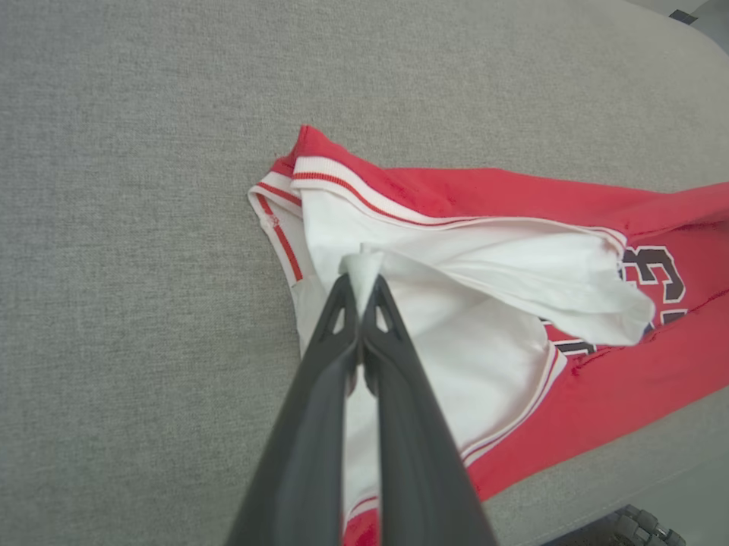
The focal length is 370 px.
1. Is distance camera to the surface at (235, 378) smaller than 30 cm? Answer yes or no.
Yes
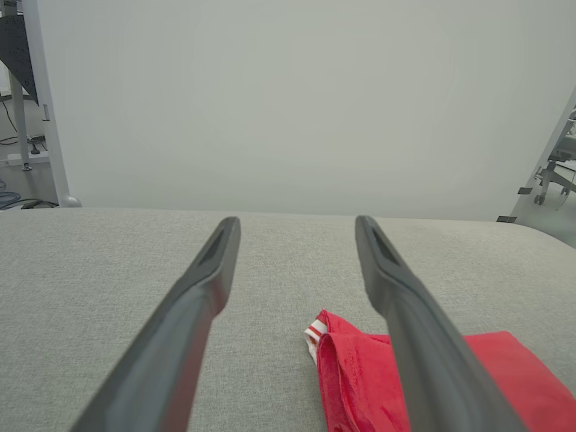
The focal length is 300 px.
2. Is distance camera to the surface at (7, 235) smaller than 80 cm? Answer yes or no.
Yes
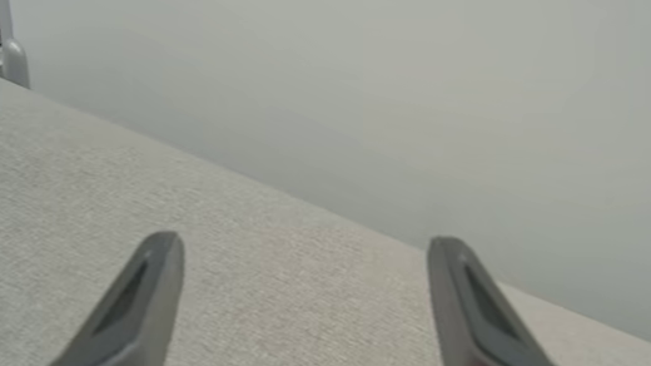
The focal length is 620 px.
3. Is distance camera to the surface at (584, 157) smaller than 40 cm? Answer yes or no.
No
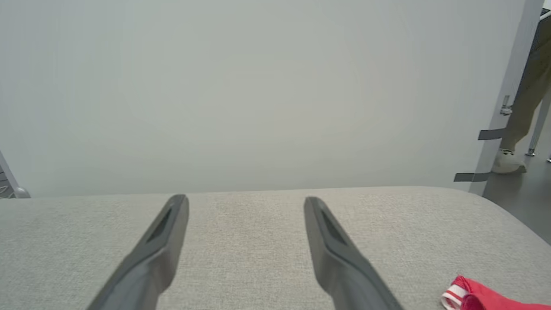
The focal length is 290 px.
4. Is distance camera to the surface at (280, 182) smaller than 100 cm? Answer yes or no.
Yes
